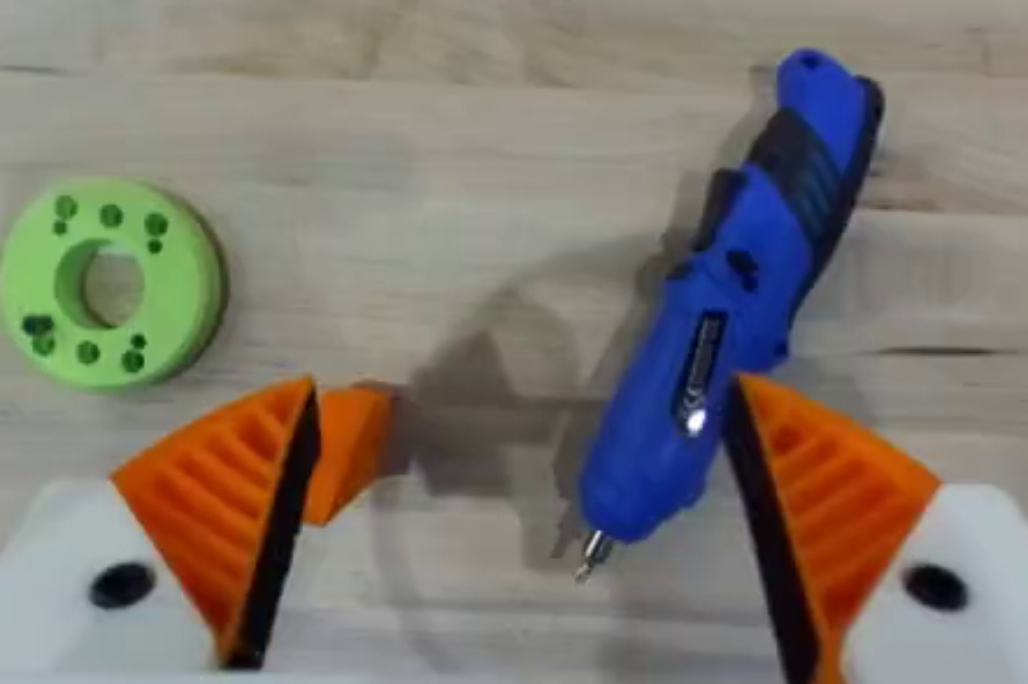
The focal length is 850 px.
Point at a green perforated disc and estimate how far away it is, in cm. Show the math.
Location: (96, 212)
Endpoints: (110, 180), (110, 387)
Size in pixels = 387 - 180 = 207 px
True size ≈ 8.5 cm
Distance = focal length × true size / size in pixels = 850 × 8.5 / 207 = 34.9 cm
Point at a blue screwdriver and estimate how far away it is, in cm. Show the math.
Location: (780, 201)
Endpoints: (621, 541), (841, 69)
Size in pixels = √((841 - 621)² + (541 - 69)²) = 521 px
True size ≈ 19.8 cm
Distance = focal length × true size / size in pixels = 850 × 19.8 / 521 = 32.3 cm
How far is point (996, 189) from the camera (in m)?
0.35
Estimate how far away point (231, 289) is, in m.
0.37
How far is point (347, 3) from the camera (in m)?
0.36
